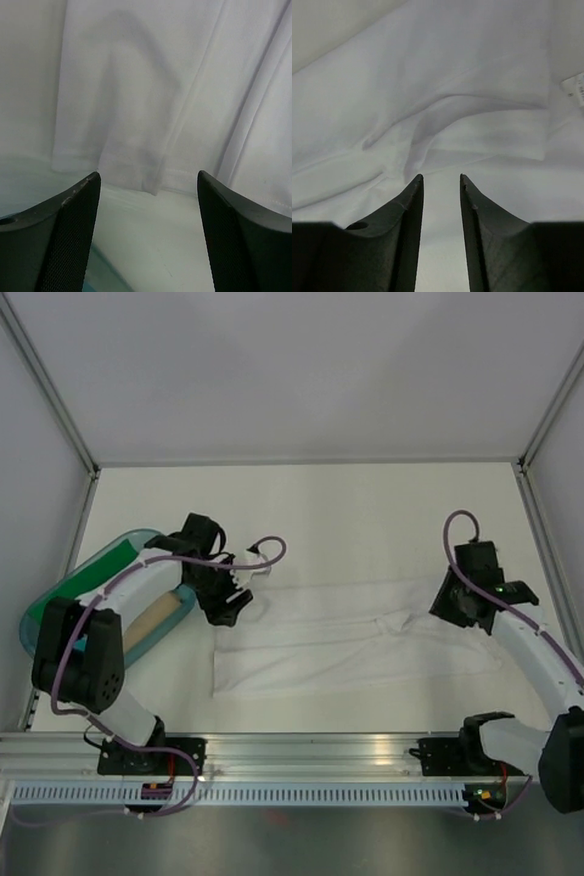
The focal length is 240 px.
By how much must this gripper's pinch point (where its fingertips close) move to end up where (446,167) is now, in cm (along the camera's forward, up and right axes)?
(9.1, 0.0, 0.7)

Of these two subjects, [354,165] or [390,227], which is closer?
[390,227]

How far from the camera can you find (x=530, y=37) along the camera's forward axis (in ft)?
0.605

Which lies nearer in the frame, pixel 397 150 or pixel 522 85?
pixel 522 85

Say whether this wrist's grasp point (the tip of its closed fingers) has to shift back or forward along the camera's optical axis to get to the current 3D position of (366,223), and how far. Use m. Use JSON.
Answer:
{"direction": "back", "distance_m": 0.072}

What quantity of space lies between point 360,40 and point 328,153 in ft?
0.425

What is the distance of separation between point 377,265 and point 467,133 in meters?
0.177

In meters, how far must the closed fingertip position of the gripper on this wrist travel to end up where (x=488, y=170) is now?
0.094

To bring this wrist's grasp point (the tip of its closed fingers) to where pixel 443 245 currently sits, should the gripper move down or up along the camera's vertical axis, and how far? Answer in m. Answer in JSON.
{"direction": "down", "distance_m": 0.096}

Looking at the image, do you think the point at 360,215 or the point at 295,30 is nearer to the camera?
the point at 295,30

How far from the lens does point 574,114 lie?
19.4 centimetres

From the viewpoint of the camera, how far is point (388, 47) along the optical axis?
0.706ft

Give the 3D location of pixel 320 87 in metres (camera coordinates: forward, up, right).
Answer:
(0.247, 0.061, -0.121)

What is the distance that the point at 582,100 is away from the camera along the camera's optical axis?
189 mm

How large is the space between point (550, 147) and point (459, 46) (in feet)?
0.388

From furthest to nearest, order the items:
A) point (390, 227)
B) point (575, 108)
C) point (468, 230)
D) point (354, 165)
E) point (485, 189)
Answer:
point (354, 165), point (485, 189), point (575, 108), point (468, 230), point (390, 227)

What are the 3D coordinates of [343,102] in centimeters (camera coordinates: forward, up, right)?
(24.6, 4.4, -9.7)

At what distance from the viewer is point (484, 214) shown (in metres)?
0.085

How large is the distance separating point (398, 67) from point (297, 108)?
130 millimetres

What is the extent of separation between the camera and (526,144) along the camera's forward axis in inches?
8.36

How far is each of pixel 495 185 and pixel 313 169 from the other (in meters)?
0.213

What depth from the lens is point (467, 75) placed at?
206mm

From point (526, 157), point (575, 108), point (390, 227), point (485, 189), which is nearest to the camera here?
point (390, 227)

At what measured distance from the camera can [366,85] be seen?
0.764ft

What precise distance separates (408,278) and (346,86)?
0.205 m

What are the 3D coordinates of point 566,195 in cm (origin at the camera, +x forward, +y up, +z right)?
(21.9, -4.6, 12.1)

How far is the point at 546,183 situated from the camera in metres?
0.220
